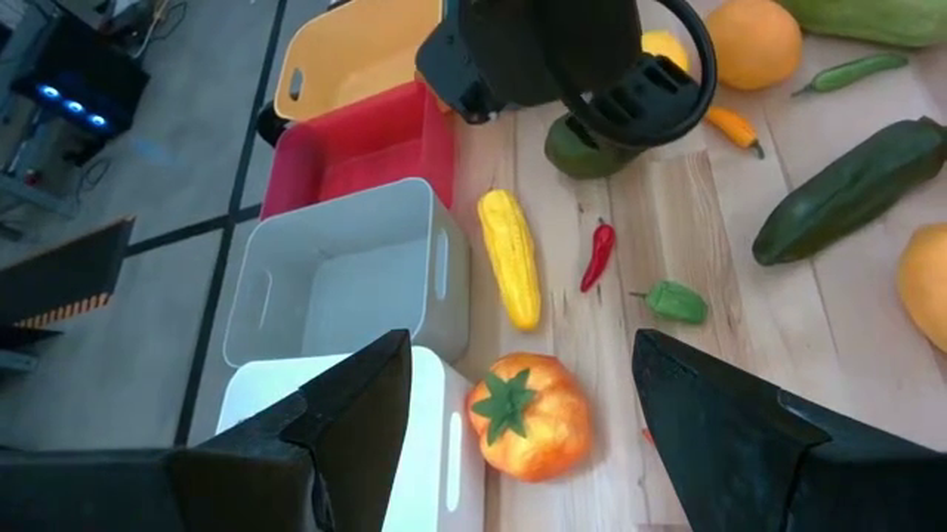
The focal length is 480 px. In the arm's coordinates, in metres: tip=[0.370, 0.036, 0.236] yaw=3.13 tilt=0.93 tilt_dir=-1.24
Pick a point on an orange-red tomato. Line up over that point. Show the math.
Orange-red tomato: pixel (528, 414)
Spot straight below the gripper: (652, 468)
Offset right in the picture ≈ -0.059 m
Offset up in the picture ≈ 0.026 m
Picture right, in the arm's axes = (cos(yaw), sin(yaw)) = (cos(3.13), sin(3.13)) = (-1.000, 0.012)
Picture up, in the arm's axes = (-sin(yaw), cos(yaw)) = (-0.012, -1.000)
Move = offset right × picture right + offset up × picture up = -0.059 × (-1.000, 0.012) + 0.026 × (-0.012, -1.000) = (0.059, -0.027) m
Target = tip + move = (0.370, 0.036) + (0.059, -0.027) = (0.429, 0.009) m
Distance to move = √(0.059² + (-0.027)²) = 0.065 m
Lined up before the move (within 0.02 m)? 0.065 ≥ 0.02, so no
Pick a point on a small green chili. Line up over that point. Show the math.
Small green chili: pixel (678, 302)
Spot straight below the gripper: (652, 468)
Offset right in the picture ≈ 0.036 m
Offset up in the picture ≈ 0.097 m
Picture right, in the arm's axes = (cos(yaw), sin(yaw)) = (cos(3.13), sin(3.13)) = (-1.000, 0.012)
Picture up, in the arm's axes = (-sin(yaw), cos(yaw)) = (-0.012, -1.000)
Move = offset right × picture right + offset up × picture up = 0.036 × (-1.000, 0.012) + 0.097 × (-0.012, -1.000) = (-0.037, -0.097) m
Target = tip + move = (0.370, 0.036) + (-0.037, -0.097) = (0.333, -0.061) m
Distance to move = √((-0.037)² + (-0.097)²) = 0.104 m
Lined up before the move (within 0.02 m)? 0.104 ≥ 0.02, so no
